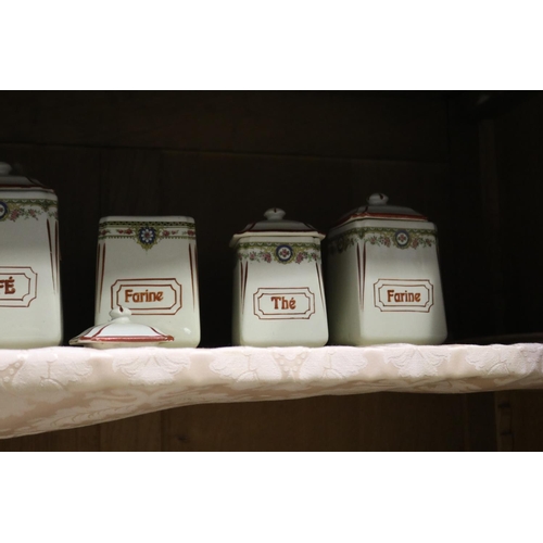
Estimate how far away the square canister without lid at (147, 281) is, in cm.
84.8
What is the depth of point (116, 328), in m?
0.76
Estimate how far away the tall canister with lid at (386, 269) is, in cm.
88.7
